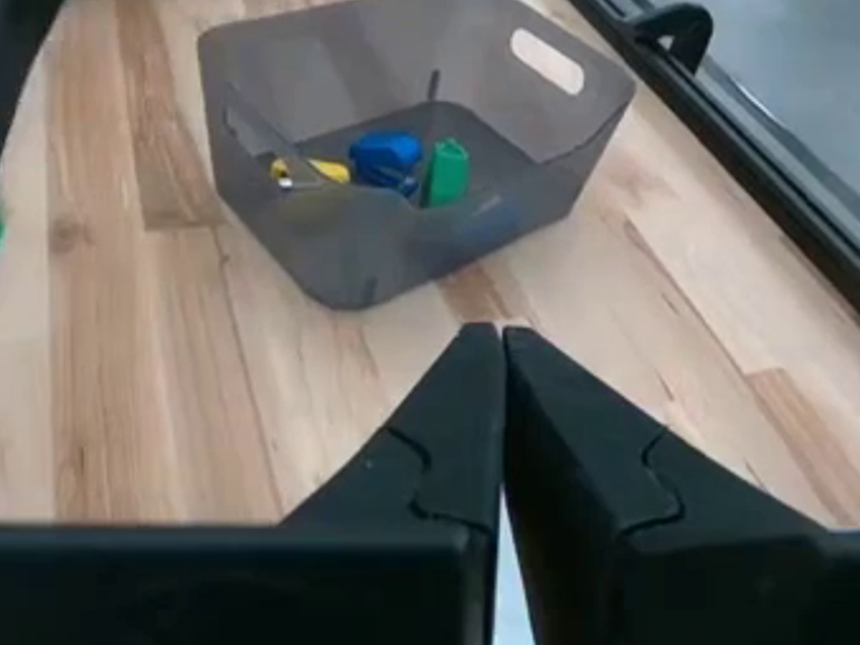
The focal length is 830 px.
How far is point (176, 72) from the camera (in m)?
0.509
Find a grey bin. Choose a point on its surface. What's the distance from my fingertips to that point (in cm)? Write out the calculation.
Where the fingertips would meet: pixel (499, 358), depth: about 10.9 cm
Grey bin: pixel (389, 62), depth: about 48.8 cm
Forward = object depth - fingertip depth = 48.8 - 10.9 = 37.9 cm
Right of the fingertips: about -2.8 cm
Down from the fingertips: about -11.1 cm
Distance = sqrt(forward^2 + right^2 + down^2) = sqrt(37.9^2 + (-2.8)^2 + (-11.1)^2) = 39.6 cm
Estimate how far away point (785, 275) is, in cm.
46.0
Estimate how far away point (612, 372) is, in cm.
38.4
